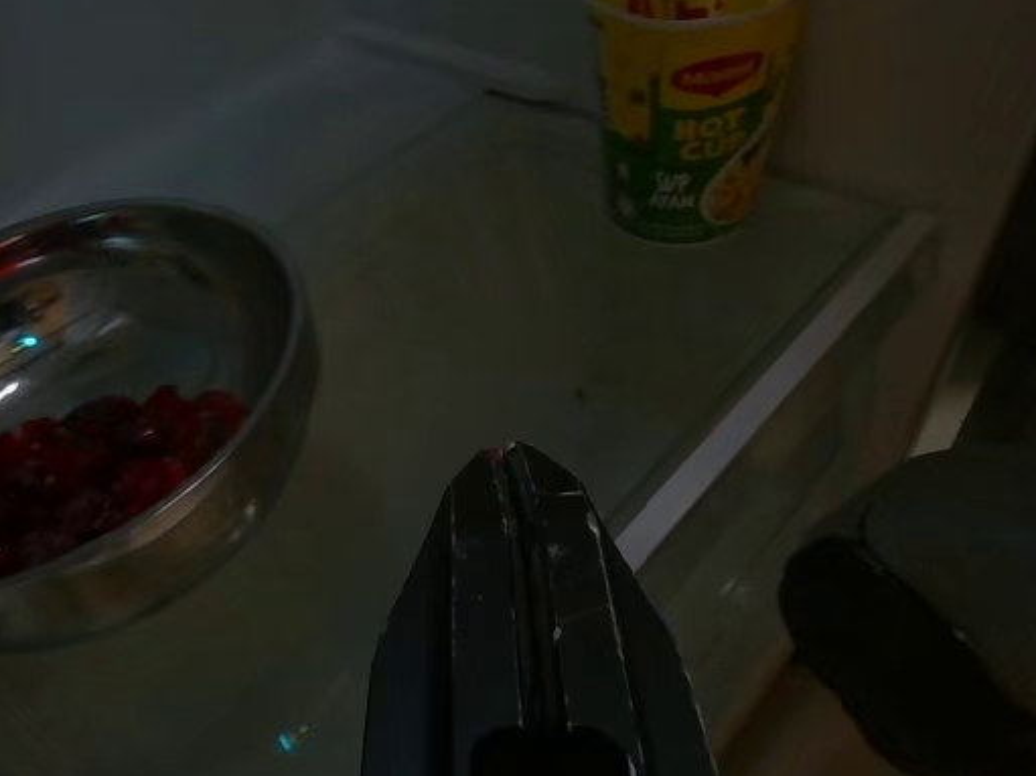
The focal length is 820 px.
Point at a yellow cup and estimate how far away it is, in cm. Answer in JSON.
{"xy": [666, 128], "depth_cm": 31.1}
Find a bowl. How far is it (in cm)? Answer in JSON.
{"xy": [71, 306], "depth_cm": 29.9}
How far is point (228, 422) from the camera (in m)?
0.279
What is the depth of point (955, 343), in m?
0.407
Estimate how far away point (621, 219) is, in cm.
37.2
